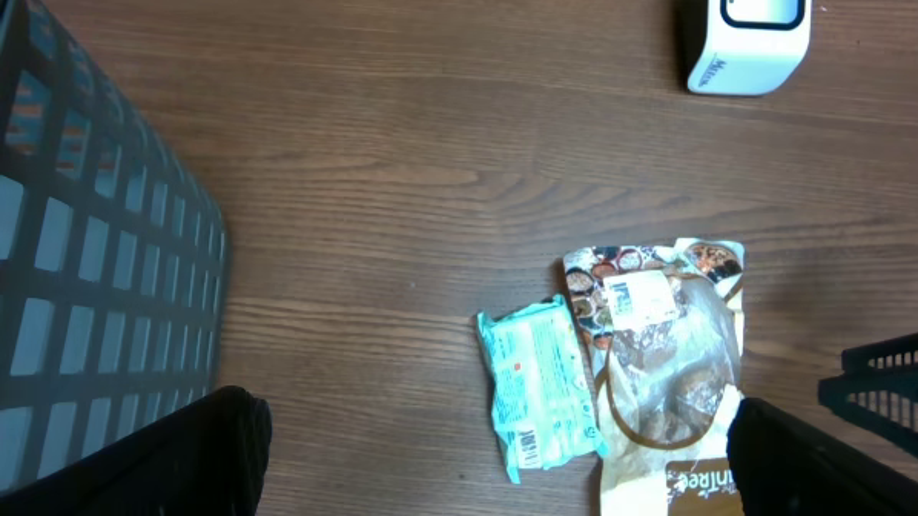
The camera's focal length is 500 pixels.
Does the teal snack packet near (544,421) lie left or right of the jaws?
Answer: Right
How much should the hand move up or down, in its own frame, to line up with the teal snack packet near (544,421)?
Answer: 203mm down
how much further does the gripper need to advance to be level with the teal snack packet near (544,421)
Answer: 196mm
